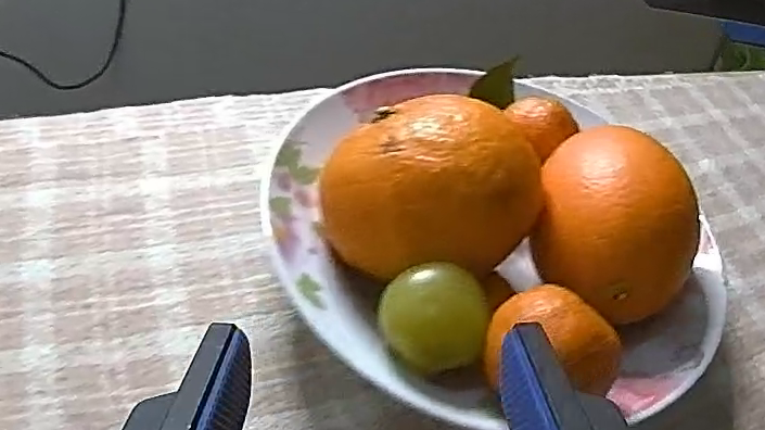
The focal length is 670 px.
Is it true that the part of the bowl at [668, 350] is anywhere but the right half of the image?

no

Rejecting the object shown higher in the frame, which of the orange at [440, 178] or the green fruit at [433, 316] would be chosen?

the green fruit

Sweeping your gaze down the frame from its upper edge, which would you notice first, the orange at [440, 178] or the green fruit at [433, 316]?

the orange

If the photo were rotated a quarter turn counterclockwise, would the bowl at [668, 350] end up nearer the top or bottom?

top

